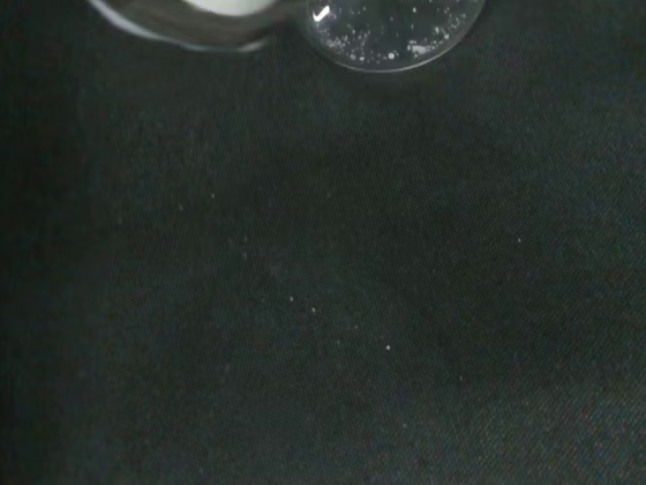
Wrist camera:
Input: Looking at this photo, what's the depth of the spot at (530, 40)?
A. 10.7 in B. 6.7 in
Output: B.
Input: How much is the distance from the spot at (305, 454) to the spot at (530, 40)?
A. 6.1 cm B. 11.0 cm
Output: B.
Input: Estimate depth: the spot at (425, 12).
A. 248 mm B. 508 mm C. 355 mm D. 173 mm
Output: D.
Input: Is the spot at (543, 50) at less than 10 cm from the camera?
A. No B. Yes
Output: A.
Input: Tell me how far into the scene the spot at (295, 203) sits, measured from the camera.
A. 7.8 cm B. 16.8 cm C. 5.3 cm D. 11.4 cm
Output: B.
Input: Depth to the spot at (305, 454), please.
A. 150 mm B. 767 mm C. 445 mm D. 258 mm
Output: A.
